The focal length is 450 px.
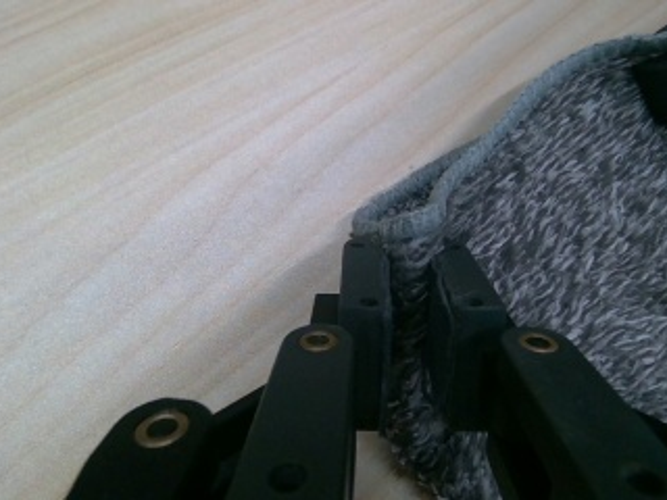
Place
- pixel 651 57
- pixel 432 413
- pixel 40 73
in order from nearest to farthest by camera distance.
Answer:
pixel 432 413 < pixel 651 57 < pixel 40 73

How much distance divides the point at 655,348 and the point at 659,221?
3.9 centimetres

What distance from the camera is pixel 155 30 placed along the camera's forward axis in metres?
0.145

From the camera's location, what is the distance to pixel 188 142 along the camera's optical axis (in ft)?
0.434

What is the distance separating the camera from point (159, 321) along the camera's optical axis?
115 millimetres

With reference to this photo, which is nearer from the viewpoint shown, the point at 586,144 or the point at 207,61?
the point at 586,144

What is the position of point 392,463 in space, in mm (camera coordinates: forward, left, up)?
(90, -12, -43)

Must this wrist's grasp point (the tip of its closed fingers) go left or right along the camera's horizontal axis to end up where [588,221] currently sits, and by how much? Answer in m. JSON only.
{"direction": "right", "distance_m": 0.051}

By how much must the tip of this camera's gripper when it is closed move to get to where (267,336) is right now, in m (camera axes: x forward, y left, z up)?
(0.003, 0.033, -0.014)

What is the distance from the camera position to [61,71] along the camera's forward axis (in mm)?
137

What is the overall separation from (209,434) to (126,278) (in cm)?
6.9

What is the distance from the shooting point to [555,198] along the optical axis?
0.116 meters

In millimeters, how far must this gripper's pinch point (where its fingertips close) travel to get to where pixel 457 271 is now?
28

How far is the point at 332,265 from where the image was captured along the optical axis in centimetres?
12.3

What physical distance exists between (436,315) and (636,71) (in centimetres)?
9.1

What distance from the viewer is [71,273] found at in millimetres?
117

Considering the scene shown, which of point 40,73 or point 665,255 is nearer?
point 665,255

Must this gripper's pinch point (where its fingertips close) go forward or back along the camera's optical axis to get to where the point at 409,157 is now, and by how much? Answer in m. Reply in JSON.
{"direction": "forward", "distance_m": 0.024}

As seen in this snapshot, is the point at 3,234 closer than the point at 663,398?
No

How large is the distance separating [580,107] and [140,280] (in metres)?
0.126

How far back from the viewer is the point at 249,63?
0.144 metres

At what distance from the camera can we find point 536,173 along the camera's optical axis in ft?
0.380

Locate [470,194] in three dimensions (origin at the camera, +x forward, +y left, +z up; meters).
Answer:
(0.108, -0.033, 0.013)

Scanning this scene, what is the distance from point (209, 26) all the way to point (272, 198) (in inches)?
2.55

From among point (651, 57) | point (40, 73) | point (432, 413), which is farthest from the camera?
point (40, 73)

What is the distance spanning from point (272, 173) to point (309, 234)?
0.021 m

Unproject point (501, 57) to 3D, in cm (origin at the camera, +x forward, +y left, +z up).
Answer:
(15.4, -5.9, 6.7)
